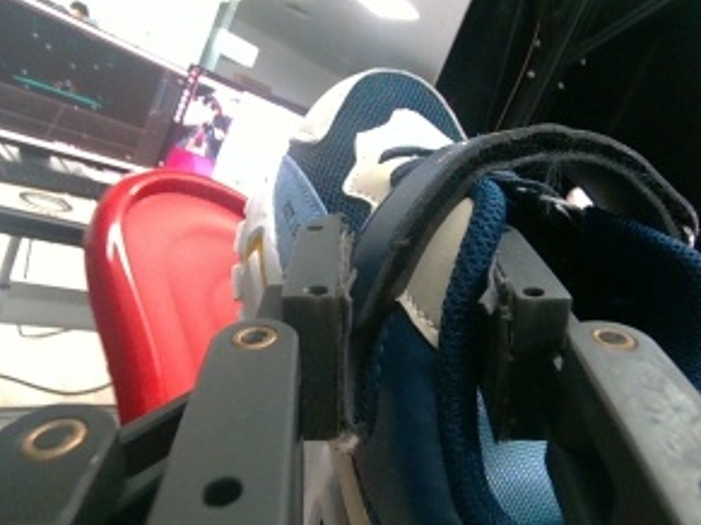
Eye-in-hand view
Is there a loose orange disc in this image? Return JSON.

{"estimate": false}

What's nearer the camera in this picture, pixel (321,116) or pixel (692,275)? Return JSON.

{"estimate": "pixel (692,275)"}

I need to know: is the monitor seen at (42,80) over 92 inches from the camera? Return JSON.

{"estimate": false}

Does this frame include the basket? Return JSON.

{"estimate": false}

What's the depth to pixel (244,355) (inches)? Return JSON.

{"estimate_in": 2.9}

